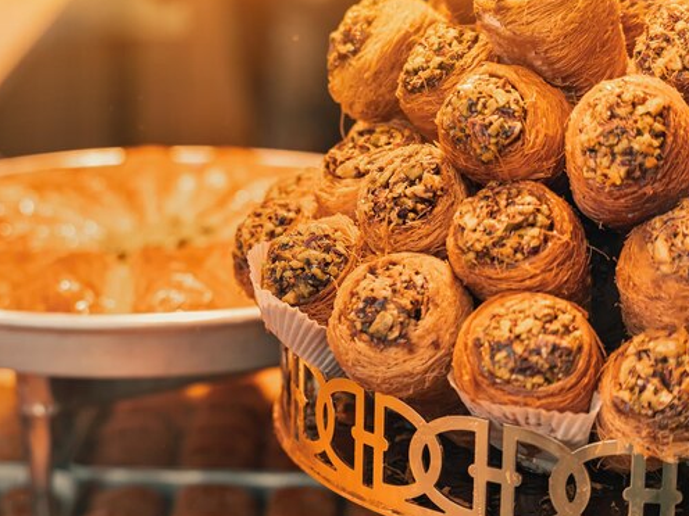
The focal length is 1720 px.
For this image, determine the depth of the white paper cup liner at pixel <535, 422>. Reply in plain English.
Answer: From the viewpoint of this photo, the white paper cup liner at pixel <535, 422> is 0.606 metres away.
